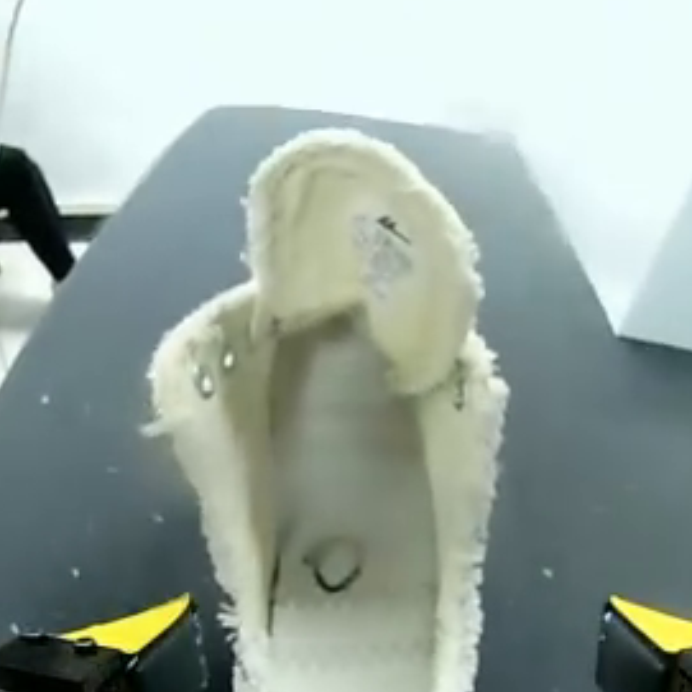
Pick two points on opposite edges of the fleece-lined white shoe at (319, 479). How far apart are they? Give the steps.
True size ≈ 8.7 cm
Edges: (200, 506), (499, 440)
Apparent size = √((499 - 200)² + (506 - 440)²) = 306 px
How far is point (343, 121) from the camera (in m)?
0.56
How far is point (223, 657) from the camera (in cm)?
17.8
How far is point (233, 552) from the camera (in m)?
0.15
